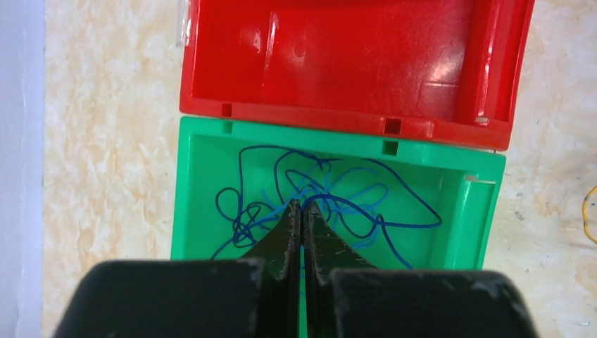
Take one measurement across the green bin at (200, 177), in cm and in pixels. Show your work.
True span ≈ 18.3 cm
Edges: (176, 187), (494, 210)
Apparent span = √((494 - 176)² + (210 - 187)²) = 319 px
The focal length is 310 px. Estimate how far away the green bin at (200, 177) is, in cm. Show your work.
Distance from the camera = focal length × true span / apparent span = 310 × 18.3 / 319 = 17.8 cm
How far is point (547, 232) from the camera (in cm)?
18.3
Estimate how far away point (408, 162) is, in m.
0.136
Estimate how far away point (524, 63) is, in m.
0.181
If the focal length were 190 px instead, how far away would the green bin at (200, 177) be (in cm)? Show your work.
Distance from the camera = focal length × true span / apparent span = 190 × 18.3 / 319 = 10.9 cm
